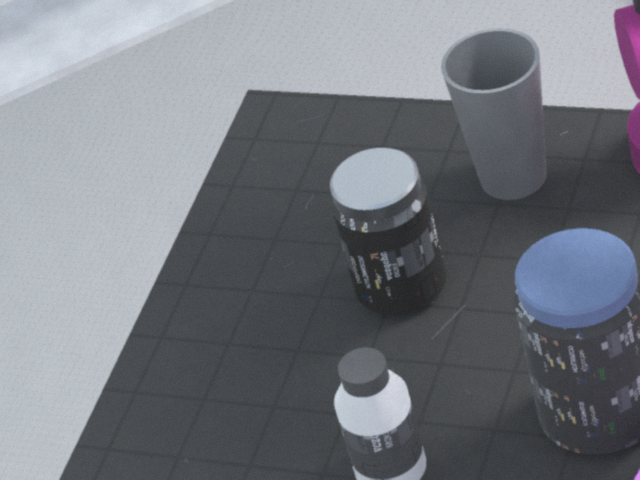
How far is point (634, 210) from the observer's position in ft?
5.290

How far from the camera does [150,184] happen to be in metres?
2.766

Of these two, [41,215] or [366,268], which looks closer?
[366,268]

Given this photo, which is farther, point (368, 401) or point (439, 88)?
point (439, 88)

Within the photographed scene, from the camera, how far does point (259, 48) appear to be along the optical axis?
9.552ft

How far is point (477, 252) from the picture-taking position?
161.5 cm

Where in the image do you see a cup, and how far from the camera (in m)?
[500,108], 1.576 m

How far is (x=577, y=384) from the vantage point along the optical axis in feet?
4.628

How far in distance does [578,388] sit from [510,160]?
0.251 metres

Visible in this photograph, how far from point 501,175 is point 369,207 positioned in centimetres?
15.0

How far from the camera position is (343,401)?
1.434 metres

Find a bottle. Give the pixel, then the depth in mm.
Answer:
(377, 419), 1427 mm

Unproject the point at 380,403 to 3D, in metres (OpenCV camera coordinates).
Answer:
(0.037, 0.101, 1.425)

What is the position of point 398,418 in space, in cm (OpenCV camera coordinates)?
(4.9, 11.1, 143.3)

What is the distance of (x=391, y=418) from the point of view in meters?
1.429

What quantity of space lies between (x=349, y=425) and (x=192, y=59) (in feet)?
5.045

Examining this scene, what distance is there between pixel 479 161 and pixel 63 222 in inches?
47.14

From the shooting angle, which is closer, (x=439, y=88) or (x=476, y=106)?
(x=476, y=106)

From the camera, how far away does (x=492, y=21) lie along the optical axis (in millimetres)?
2854
